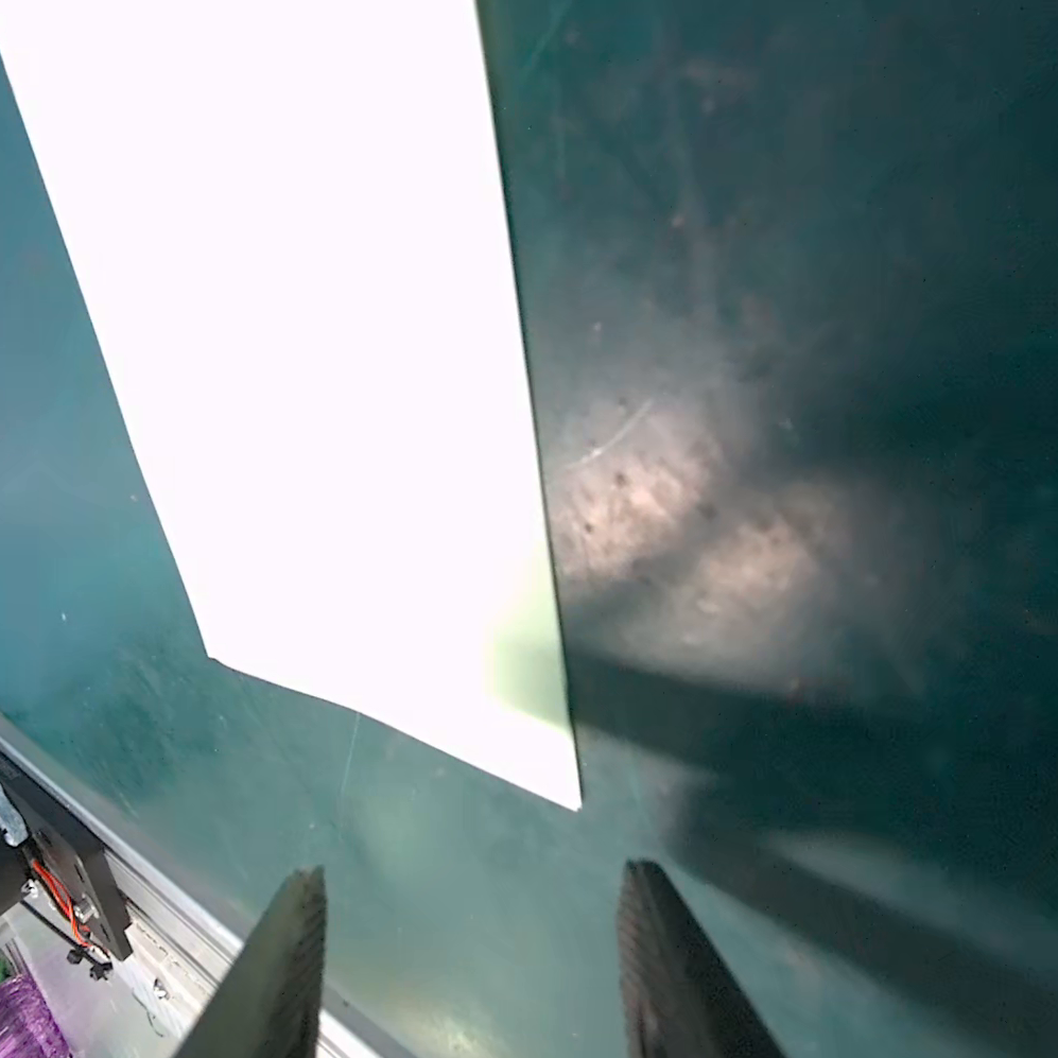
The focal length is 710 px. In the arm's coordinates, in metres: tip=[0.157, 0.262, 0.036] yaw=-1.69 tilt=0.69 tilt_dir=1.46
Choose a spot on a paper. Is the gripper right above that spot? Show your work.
Paper: pixel (245, 65)
Spot straight below the gripper: (549, 784)
Offset right in the picture ≈ -0.052 m
Offset up in the picture ≈ 0.093 m
Picture right, in the arm's axes = (cos(yaw), sin(yaw)) = (cos(-1.69), sin(-1.69)) = (-0.119, -0.993)
Picture up, in the arm's axes = (-sin(yaw), cos(yaw)) = (0.993, -0.119)
Move = offset right × picture right + offset up × picture up = -0.052 × (-0.119, -0.993) + 0.093 × (0.993, -0.119) = (0.099, 0.041) m
New position = tip + move = (0.157, 0.262) + (0.099, 0.041) = (0.256, 0.303) m
Distance to move = √(0.099² + 0.041²) = 0.107 m
Lined up (within 0.02 m)? 0.107 ≥ 0.02, so no
